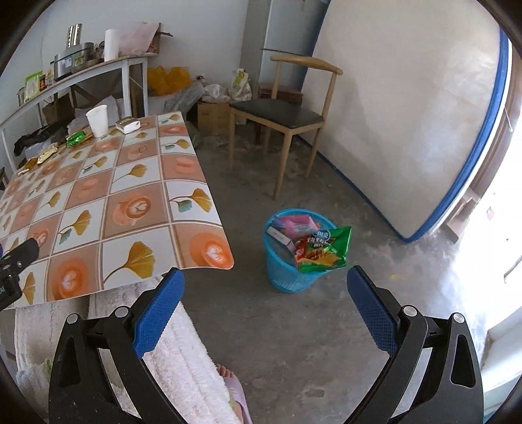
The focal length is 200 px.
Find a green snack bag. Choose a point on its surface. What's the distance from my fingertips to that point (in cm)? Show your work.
Where the fingertips would meet: pixel (267, 269), depth ≈ 12.9 cm
Green snack bag: pixel (326, 249), depth ≈ 54.6 cm
Ahead = object depth − fingertip depth = 54.6 − 12.9 = 41.7 cm
Right of the fingertips ≈ 17.1 cm
Down from the fingertips ≈ 6.5 cm
Distance = √(ahead² + right² + down²) = √(41.7² + 17.1² + 6.5²) = 45.5 cm
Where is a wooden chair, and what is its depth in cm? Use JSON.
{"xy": [284, 114], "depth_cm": 85.6}
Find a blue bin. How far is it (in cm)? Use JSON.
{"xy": [295, 261], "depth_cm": 55.3}
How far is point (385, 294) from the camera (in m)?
0.078
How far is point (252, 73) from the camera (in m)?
1.559
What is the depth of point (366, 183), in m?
1.129
